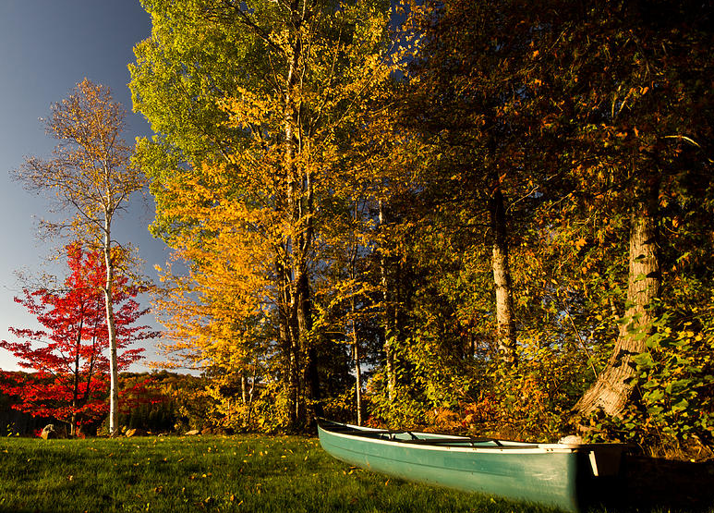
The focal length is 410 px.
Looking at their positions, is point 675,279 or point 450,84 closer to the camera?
point 675,279

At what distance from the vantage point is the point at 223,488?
5359 mm

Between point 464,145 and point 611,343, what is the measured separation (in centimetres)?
585

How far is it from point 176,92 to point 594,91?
48.7ft

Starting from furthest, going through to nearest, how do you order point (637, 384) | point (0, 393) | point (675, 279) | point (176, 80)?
point (0, 393), point (176, 80), point (675, 279), point (637, 384)

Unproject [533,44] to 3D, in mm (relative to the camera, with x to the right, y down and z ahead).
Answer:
(2971, -3562, 7098)

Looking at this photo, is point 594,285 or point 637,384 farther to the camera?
point 594,285

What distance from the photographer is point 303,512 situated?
4.42 metres

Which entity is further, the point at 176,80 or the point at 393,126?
the point at 176,80

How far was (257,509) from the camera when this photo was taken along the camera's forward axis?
177 inches

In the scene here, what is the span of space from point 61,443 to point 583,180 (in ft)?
39.6

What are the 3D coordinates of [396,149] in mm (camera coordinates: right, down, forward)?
(1140, -3085, 11993)

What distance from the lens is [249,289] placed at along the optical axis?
1216 centimetres

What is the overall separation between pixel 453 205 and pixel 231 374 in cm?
828

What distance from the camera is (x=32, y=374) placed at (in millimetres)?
17396

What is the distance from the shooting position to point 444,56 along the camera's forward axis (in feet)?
34.9

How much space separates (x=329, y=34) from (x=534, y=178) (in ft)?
37.6

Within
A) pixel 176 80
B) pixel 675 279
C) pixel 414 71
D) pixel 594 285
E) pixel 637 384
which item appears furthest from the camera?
pixel 176 80

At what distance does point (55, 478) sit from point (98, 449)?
8.18 feet

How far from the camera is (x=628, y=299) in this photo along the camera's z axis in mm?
7122

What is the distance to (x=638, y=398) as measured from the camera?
269 inches

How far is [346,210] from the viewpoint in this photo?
16.2 metres

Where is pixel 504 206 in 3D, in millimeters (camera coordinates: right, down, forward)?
(4149, -1394, 11695)
